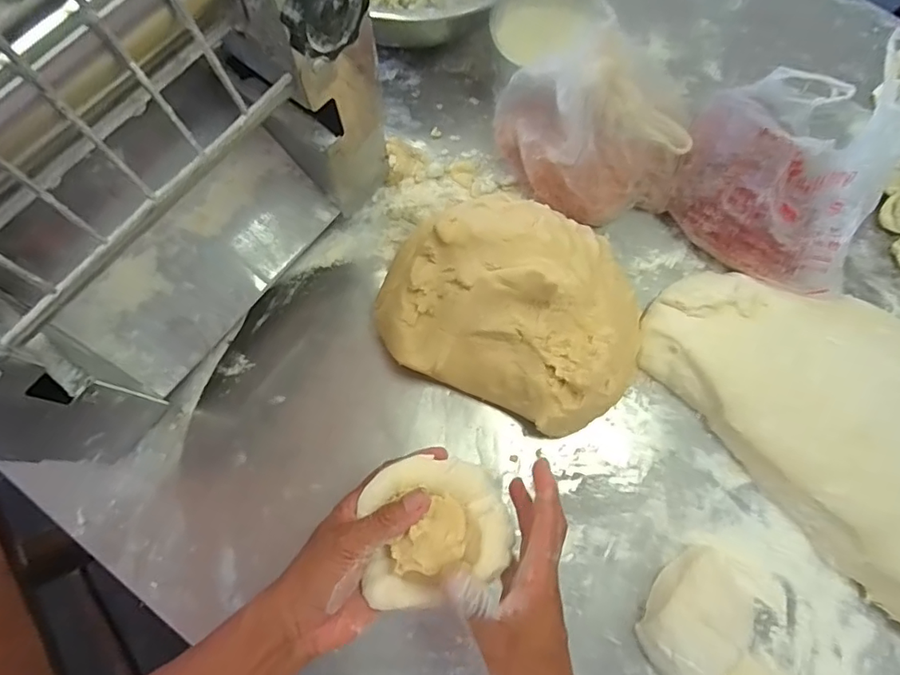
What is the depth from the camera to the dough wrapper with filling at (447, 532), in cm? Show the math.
Edge pixels: (427, 454), (427, 607)
Real size parallel to the image plane ≈ 11.4 cm
Apparent size = 607 − 454 = 153 px
Focal length ≈ 530 px
Distance = focal length × real size / apparent size = 530 × 11.4 / 153 = 39.5 cm
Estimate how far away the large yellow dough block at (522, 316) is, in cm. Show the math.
Edge pixels: (396, 252), (636, 369)
Real size parallel to the image plane ≈ 28.7 cm
Apparent size = √((636 − 396)² + (369 − 252)²) = 267 px
Distance = focal length × real size / apparent size = 530 × 28.7 / 267 = 57.0 cm
